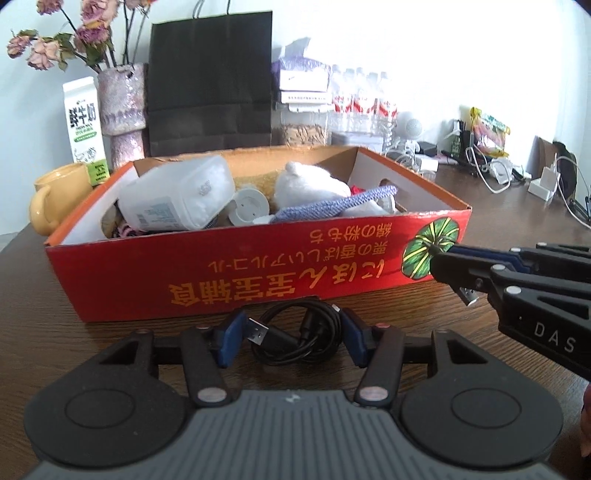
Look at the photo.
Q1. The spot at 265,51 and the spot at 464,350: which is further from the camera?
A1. the spot at 265,51

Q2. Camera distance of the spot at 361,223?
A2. around 17.2 centimetres

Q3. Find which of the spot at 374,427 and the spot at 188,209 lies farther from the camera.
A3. the spot at 188,209

